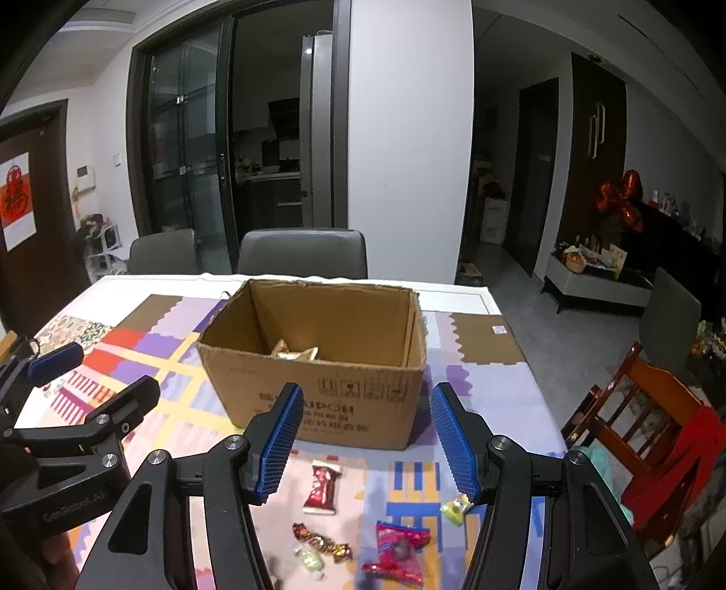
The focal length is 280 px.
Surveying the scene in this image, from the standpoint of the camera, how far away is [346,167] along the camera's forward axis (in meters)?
1.210

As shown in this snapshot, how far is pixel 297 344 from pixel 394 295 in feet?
0.545

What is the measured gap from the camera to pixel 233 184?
1393mm

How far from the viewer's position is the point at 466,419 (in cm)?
9.0

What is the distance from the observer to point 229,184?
136.0 centimetres

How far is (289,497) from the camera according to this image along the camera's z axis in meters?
0.255

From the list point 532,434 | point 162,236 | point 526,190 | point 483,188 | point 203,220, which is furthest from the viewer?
point 483,188

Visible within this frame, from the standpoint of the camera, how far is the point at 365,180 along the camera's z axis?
48.73 inches

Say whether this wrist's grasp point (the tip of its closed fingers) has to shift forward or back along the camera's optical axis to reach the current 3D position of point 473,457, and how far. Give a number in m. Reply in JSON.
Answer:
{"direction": "back", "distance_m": 0.056}

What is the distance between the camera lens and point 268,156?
10.356 ft

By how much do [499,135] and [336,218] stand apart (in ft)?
9.725

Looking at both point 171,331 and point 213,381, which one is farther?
point 171,331

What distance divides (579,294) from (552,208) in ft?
2.690

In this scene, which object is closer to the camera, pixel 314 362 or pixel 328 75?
pixel 314 362

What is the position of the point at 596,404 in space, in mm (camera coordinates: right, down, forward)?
(447, 179, 386)

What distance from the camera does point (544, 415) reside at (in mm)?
339

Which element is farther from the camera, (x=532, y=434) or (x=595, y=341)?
(x=595, y=341)

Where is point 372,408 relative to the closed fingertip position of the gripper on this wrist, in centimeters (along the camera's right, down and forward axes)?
(0.4, 5.6, 13.1)

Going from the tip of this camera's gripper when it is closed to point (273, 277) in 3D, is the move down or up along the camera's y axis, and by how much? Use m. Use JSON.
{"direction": "up", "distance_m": 0.129}

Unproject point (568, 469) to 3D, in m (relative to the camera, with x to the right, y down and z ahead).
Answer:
(0.061, 0.048, 0.058)

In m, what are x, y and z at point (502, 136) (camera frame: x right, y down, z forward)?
(1.723, -2.229, 2.730)

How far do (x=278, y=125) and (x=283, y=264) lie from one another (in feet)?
10.637

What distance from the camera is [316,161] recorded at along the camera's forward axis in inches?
53.89

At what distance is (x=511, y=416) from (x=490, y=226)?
3.311 meters

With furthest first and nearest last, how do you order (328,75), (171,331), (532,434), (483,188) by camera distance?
1. (483,188)
2. (328,75)
3. (171,331)
4. (532,434)

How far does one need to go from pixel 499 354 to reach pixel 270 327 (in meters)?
0.390

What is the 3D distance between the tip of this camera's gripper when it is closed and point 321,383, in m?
0.127
